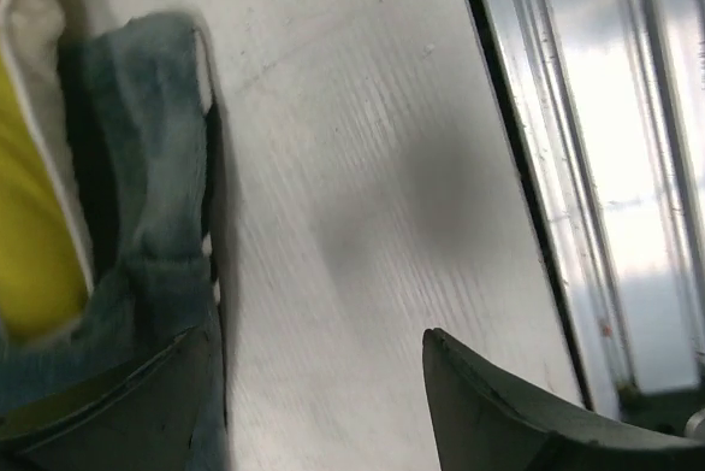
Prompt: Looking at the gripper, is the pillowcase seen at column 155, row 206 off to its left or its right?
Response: left

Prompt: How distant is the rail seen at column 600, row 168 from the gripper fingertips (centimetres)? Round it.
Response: 12 cm

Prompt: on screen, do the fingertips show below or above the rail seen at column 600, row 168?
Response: below

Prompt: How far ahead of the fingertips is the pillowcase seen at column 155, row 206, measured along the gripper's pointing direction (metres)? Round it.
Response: 0.08 m

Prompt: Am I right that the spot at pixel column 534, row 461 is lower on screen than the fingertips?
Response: yes

